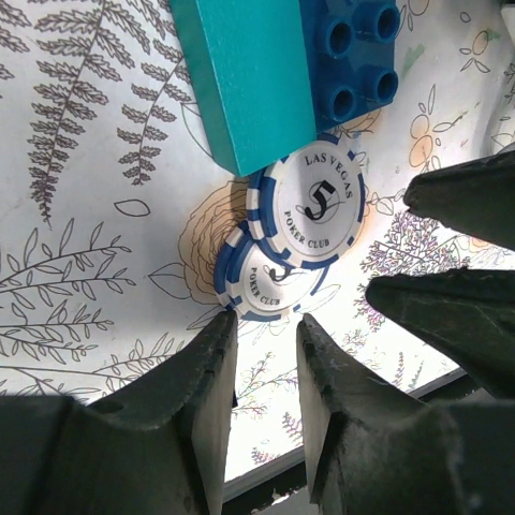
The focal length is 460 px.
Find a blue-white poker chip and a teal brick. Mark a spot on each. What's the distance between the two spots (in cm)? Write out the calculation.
Blue-white poker chip: at (307, 192), depth ≈ 13.2 cm
Teal brick: at (240, 34), depth ≈ 9.7 cm
Offset in the image plane ≈ 3.3 cm
Depth offset = 13.2 − 9.7 = 3.5 cm
Straight-line distance = √(offset in the image plane² + depth offset²) = √(3.3² + 3.5²) = 4.8 cm
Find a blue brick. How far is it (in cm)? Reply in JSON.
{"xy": [349, 26], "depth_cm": 11.1}
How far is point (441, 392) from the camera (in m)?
0.291
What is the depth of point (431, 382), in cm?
27.5
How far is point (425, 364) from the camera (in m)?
0.257
